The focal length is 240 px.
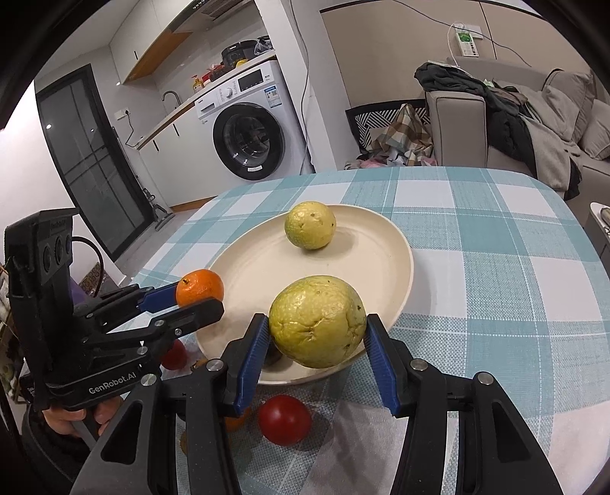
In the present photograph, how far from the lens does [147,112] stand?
1.54m

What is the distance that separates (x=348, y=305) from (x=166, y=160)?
7.217 feet

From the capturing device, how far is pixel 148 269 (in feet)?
1.15

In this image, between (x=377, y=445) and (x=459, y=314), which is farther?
(x=459, y=314)

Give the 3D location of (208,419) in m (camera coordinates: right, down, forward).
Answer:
(-0.030, 0.044, 0.050)

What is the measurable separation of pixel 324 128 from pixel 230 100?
1.799 ft

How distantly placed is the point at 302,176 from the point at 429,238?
0.29m

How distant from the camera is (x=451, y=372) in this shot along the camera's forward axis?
11.8 cm

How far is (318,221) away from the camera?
0.21 metres

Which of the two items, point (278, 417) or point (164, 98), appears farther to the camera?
point (164, 98)

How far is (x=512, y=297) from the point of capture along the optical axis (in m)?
0.14

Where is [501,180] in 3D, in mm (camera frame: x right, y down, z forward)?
(272, -122, 246)

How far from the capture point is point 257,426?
0.416ft

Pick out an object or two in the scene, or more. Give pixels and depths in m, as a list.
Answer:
- tangerine (200, 287): 0.155 m
- wrinkled yellow-green fruit (318, 322): 0.097 m

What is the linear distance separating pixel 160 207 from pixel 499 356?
103.43 inches

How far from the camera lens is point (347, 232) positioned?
0.791 ft

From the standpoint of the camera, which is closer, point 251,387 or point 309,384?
point 251,387

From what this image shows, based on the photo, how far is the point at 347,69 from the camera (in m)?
1.11
